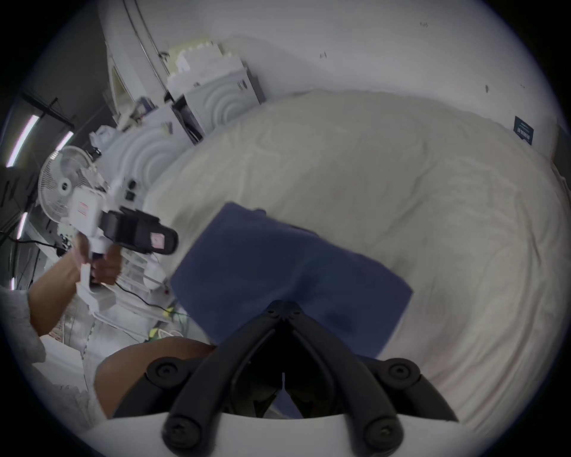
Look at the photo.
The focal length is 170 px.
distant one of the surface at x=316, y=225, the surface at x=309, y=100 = The surface at x=309, y=100
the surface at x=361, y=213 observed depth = 0.205 m
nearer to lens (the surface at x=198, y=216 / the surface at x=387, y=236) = The surface at x=387, y=236
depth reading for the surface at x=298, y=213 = 0.239 m
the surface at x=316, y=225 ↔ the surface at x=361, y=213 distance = 0.062 m
